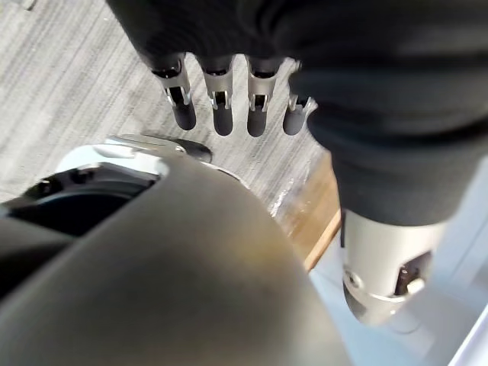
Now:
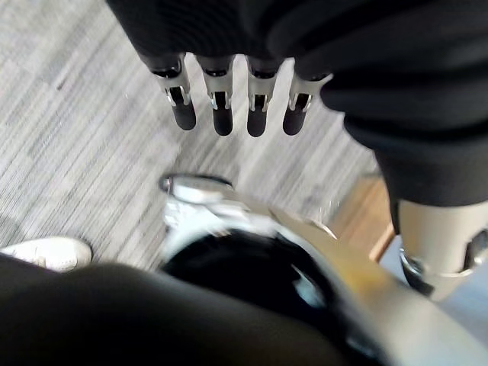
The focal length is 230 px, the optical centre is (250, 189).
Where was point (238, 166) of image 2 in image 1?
hidden
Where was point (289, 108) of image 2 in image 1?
on the gripper
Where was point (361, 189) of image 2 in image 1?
hidden
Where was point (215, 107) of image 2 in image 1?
on the gripper
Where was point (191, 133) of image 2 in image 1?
hidden
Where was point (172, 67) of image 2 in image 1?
on the gripper
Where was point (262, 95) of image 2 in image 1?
on the gripper
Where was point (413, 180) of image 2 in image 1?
on the gripper
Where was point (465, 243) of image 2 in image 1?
on the gripper
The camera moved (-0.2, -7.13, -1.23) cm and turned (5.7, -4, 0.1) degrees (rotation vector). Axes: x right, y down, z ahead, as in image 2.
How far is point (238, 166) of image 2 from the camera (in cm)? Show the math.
Match in image 1: hidden, so can't triangulate
Depth: about 58.3 cm
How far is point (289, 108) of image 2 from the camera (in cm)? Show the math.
Match in image 1: it moves with the camera, so can't triangulate
Depth: about 15.0 cm
